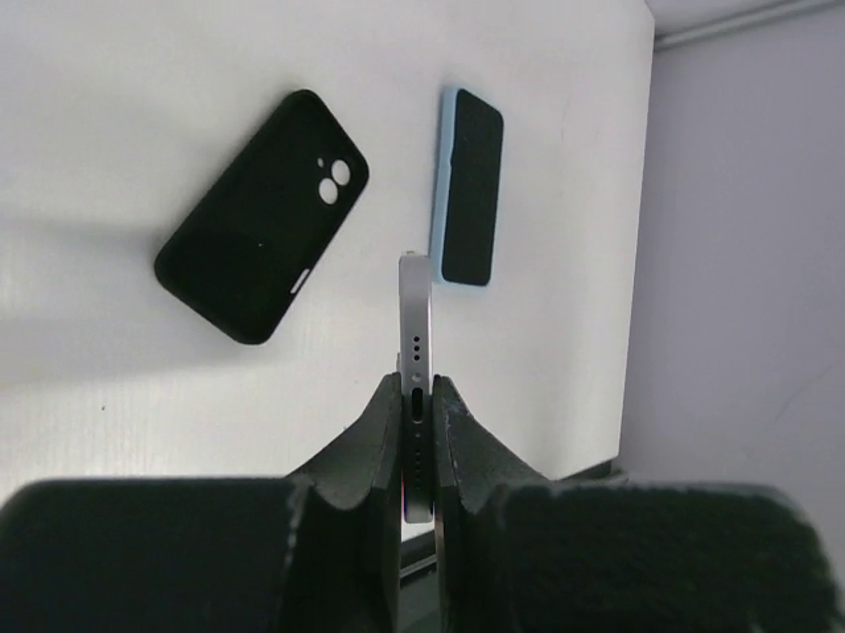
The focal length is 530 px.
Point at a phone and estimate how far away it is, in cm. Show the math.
Location: (239, 260)
Edges: (221, 177), (322, 253)
Apparent size = √((322 - 221)² + (253 - 177)²) = 126 px
Actual size ≈ 7.6 cm
Distance from the camera = focal length · actual size / apparent size = 530 · 7.6 / 126 = 32.0 cm
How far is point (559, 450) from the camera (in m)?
0.642
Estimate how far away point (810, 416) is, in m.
0.719
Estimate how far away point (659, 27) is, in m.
0.842
